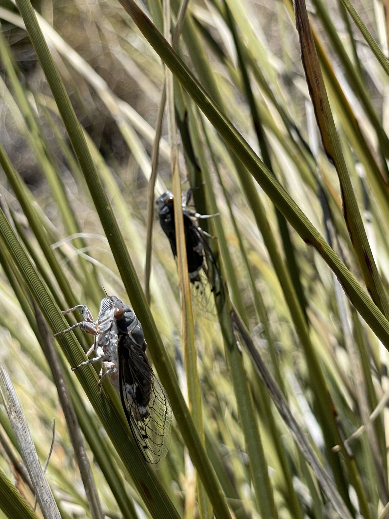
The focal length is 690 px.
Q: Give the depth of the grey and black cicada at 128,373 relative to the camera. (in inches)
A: 4.4 in
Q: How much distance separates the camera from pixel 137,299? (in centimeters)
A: 8.5 cm
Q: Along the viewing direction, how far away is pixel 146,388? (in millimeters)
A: 115 mm
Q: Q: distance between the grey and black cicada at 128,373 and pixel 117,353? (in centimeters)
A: 0.5 cm
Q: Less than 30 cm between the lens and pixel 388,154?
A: yes
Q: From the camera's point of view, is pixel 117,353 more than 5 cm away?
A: yes
